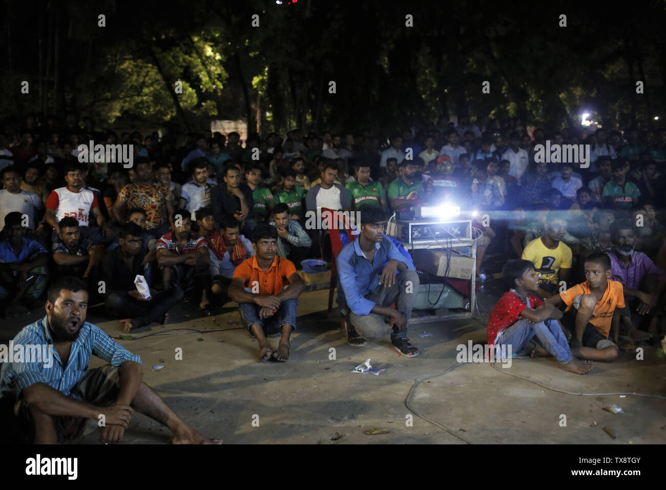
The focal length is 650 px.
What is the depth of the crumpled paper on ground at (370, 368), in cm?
546.9
